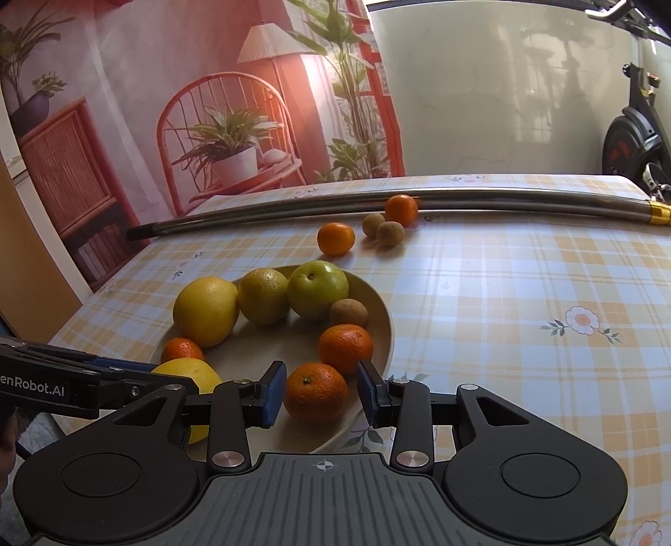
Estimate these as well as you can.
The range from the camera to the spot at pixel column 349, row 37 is 843 millimeters.
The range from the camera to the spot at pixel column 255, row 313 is 247 millimeters.
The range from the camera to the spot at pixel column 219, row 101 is 711 millimeters.
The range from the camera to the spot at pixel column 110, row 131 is 563 millimeters.
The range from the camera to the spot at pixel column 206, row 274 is 385 millimeters.
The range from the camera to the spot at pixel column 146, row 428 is 62 millimeters.
